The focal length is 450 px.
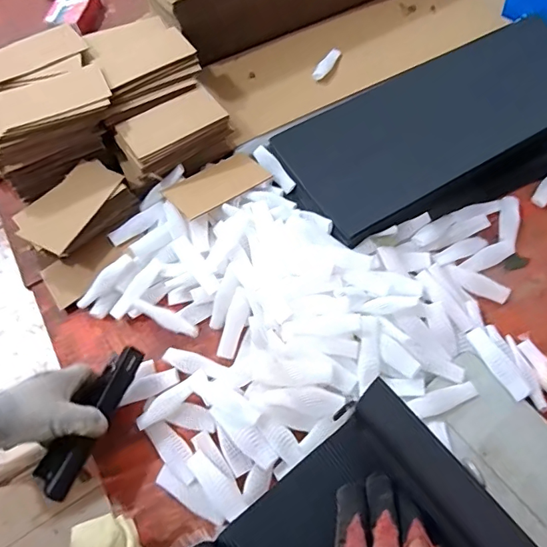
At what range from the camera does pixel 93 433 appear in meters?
0.469

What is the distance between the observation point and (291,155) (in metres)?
0.655

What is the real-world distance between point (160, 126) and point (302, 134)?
205 millimetres

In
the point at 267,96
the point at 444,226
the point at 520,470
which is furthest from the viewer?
the point at 267,96

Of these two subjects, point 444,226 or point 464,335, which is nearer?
point 464,335

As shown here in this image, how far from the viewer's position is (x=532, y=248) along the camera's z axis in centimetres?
60.9

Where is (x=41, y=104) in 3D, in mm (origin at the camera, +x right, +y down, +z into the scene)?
(-322, -237, 640)

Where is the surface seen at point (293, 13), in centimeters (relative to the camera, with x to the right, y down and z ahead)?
(3.8, -49.0, 81.9)

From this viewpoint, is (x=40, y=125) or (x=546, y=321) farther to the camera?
(x=40, y=125)

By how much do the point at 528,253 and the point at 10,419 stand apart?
2.094 ft

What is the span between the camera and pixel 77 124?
0.645 m

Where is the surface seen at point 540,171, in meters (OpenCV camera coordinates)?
(0.407, -0.155, 0.648)

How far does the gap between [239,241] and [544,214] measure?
44.6cm

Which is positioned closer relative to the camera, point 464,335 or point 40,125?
point 464,335

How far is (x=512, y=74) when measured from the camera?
0.706m

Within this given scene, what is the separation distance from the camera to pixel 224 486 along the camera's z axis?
49.0cm

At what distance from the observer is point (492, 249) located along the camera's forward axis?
604 millimetres

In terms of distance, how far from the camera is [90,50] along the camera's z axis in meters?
0.691

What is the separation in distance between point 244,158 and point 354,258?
25.0 centimetres

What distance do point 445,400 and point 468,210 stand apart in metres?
0.282

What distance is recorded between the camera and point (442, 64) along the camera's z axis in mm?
756

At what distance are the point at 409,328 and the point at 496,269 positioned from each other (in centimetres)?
16.5

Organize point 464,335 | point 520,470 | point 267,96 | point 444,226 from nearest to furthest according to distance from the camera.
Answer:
point 520,470 < point 464,335 < point 444,226 < point 267,96
